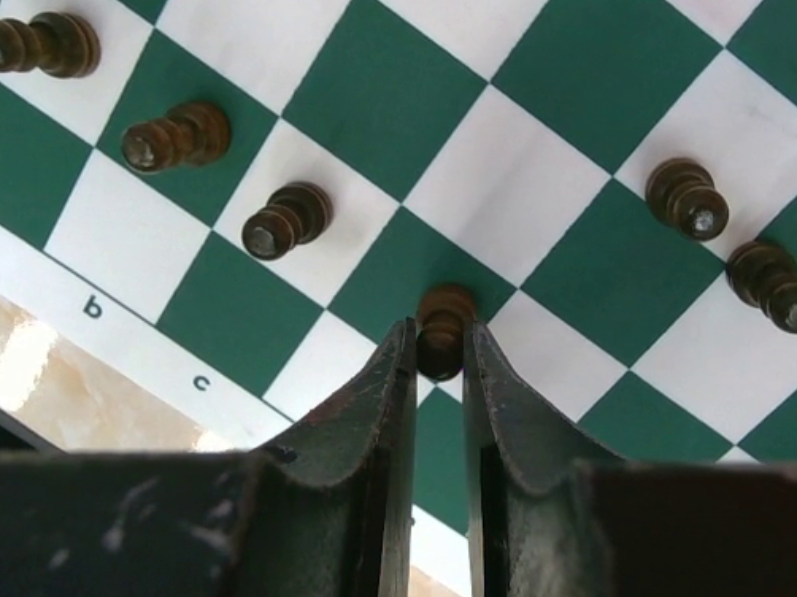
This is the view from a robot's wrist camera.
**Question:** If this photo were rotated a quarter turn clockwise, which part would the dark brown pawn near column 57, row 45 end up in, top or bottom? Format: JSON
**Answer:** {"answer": "top"}

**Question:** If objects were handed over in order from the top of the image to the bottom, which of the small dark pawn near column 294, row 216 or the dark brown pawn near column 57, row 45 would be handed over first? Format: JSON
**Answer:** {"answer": "the dark brown pawn"}

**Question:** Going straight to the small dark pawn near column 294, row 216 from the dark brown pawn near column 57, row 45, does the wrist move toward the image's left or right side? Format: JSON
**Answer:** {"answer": "right"}

